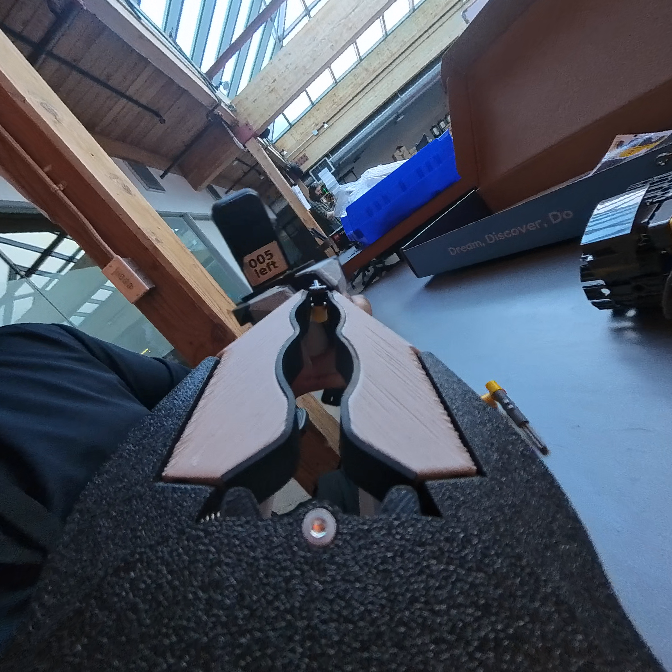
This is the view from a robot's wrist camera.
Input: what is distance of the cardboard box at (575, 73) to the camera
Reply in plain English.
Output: I'd estimate 439 mm.
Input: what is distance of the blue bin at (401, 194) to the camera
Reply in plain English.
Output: I'd estimate 718 mm.
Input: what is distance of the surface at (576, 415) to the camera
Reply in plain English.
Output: I'd estimate 183 mm.
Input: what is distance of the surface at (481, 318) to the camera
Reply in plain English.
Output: I'd estimate 327 mm.
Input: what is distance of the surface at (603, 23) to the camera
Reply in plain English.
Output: I'd estimate 405 mm.
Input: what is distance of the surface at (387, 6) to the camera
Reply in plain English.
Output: I'd estimate 4156 mm.
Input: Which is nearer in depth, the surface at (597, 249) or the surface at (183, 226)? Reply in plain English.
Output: The surface at (597, 249), it seems.
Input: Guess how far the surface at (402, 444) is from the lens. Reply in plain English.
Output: Roughly 71 mm.
